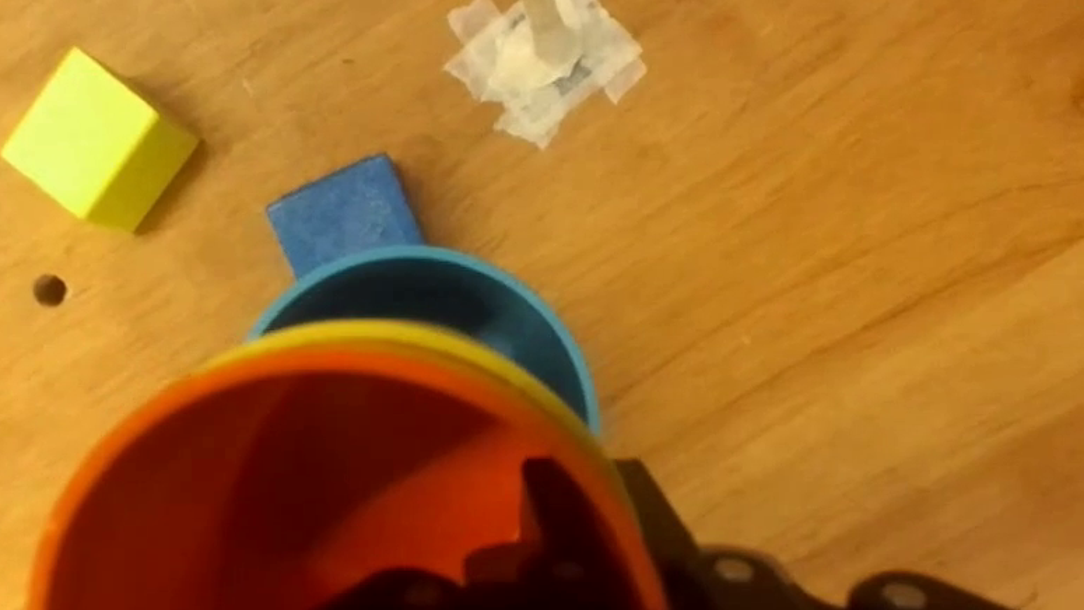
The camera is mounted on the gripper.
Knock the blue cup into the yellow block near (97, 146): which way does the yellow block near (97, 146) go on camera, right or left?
left
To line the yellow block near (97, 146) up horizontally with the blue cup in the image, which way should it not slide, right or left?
left
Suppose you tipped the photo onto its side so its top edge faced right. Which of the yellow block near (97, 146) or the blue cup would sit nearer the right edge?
the yellow block
